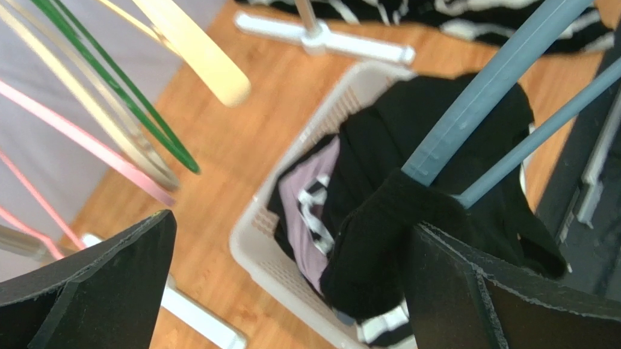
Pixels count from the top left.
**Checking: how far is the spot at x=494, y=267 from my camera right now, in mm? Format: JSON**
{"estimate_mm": 95}

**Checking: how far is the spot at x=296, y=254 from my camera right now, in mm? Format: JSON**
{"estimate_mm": 489}

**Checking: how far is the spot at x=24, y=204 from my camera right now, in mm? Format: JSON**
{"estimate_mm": 647}

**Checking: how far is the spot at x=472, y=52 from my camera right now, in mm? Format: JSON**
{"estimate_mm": 657}

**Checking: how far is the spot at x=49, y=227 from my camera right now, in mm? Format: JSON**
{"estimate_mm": 702}

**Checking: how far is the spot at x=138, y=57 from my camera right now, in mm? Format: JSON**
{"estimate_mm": 726}

